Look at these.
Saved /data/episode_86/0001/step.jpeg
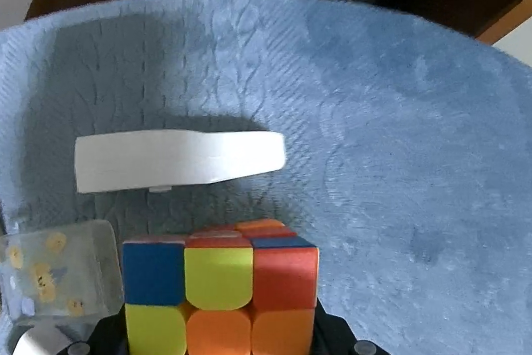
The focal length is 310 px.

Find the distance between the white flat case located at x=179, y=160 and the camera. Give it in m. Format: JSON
{"answer_m": 0.102}
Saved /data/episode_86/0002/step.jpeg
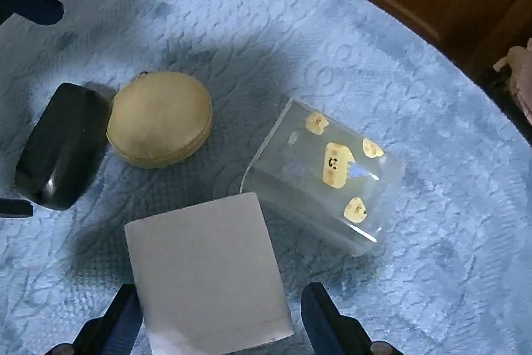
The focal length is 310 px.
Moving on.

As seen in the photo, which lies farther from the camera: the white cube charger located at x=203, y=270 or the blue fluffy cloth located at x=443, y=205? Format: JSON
{"answer": "blue fluffy cloth"}
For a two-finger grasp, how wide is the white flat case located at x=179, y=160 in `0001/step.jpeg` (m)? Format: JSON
{"answer_m": 0.019}
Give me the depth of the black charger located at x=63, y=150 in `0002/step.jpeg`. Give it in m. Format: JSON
{"answer_m": 0.117}
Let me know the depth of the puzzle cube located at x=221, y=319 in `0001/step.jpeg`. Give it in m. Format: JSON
{"answer_m": 0.080}
